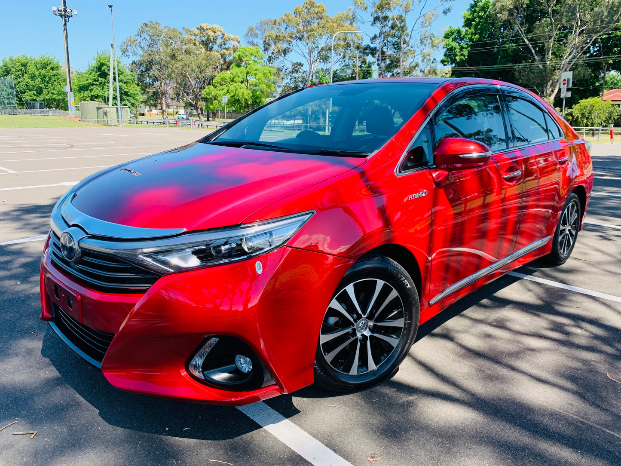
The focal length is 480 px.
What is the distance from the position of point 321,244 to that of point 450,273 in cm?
120

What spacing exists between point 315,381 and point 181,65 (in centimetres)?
6300

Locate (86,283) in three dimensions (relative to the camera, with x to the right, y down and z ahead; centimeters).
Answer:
(-101, 23, 218)

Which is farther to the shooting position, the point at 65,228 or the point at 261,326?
the point at 65,228

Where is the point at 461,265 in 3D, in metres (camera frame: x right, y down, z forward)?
(0.97, 0.21, 3.10)

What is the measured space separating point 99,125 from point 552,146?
42856 mm

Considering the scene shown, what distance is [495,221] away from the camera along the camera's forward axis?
3.30 m

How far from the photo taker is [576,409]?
99.6 inches

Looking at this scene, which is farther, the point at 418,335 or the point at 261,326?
the point at 418,335

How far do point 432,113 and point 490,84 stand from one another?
97 cm

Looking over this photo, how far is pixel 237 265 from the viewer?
1.98 m

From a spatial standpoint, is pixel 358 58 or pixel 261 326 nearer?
pixel 261 326

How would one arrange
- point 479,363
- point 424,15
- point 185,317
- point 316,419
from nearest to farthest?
point 185,317, point 316,419, point 479,363, point 424,15

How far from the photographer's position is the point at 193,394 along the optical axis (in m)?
2.02

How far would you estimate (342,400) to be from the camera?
8.41 ft

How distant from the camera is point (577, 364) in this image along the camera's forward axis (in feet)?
9.85

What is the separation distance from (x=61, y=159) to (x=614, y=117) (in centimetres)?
3696

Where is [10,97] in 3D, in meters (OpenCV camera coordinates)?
(-28.34, -12.83, 45.81)

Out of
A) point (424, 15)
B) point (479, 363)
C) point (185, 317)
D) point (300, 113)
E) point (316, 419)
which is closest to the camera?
point (185, 317)

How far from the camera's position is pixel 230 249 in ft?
6.56

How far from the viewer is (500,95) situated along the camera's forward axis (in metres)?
3.68

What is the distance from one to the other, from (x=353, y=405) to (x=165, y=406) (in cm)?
97

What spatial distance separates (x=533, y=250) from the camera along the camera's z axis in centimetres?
405
